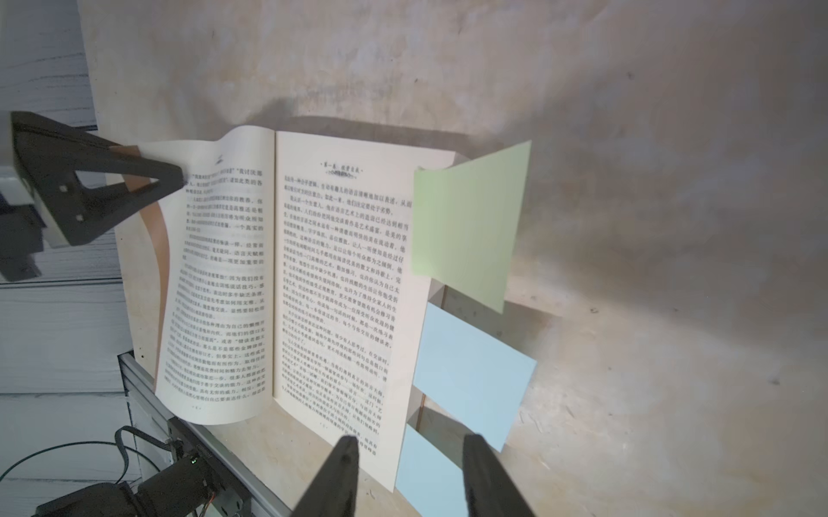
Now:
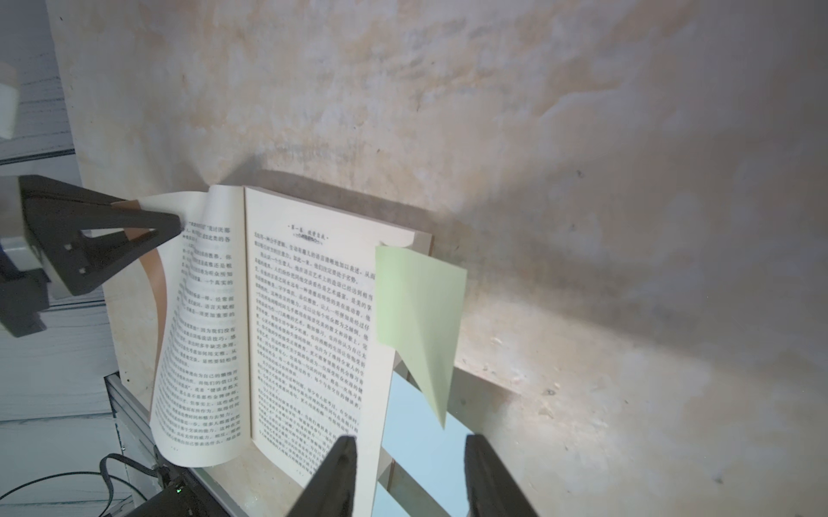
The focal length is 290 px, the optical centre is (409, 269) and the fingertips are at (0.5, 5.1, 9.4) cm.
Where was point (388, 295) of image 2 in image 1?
[426, 220]
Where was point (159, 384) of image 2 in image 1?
[170, 344]
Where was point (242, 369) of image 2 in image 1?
[268, 321]
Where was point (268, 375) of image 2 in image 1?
[293, 325]
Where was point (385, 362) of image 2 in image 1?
[419, 294]
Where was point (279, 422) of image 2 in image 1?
[304, 373]
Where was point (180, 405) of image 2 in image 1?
[203, 360]
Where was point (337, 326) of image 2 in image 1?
[368, 263]
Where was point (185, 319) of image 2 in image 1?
[207, 270]
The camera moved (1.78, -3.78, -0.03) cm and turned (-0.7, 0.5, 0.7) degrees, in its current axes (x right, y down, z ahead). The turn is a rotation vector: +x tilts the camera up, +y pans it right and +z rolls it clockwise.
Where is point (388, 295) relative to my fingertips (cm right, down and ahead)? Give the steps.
Same point in image 1: (426, 220)
Lens distortion: small
Without the rotation = (426, 220) rotated by (0.7, -0.5, -0.7) degrees = (423, 216)
Shift in y = 216 - 295 = -79 px
Pixels from centre = 216 - 269 = -53 px
Depth = (focal length * move down - pixels from centre * move ahead) / shift = (290 * (-3.78) - (-53) * (-0.03)) / (-79) = (-1096.2 - 1.59) / (-79) = -1097.79 / (-79) = 13.9 cm
Right of the camera = (x - centre x) * depth / focal length = (388 - 409) * 13.9 / 290 = -1.0 cm
Down from the camera = (y - centre y) * depth / focal length = (295 - 269) * 13.9 / 290 = 1.2 cm
Offset = (right, down, depth) - fingertips = (-1.0, 1.2, 13.9) - (0.5, 5.1, 9.4) = (-1.5, -3.9, 4.5) cm
Between the fingers? no
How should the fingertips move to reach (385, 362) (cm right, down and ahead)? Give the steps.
Same point in image 1: (419, 294)
Lens distortion: small
Without the rotation = (419, 294) rotated by (0.7, -0.5, -0.7) degrees = (417, 290)
Shift in y = 290 - 362 = -72 px
Pixels from centre = 290 - 269 = 21 px
Depth = (focal length * move down - pixels from centre * move ahead) / shift = (290 * (-3.78) - 21 * (-0.03)) / (-72) = (-1096.2 - (-0.63)) / (-72) = -1095.57 / (-72) = 15.2 cm
Right of the camera ~ -1.3 cm
Down from the camera ~ 4.6 cm
Offset = (right, down, depth) - fingertips = (-1.3, 4.6, 15.2) - (0.5, 5.1, 9.4) = (-1.8, -0.5, 5.8) cm
Between the fingers? no
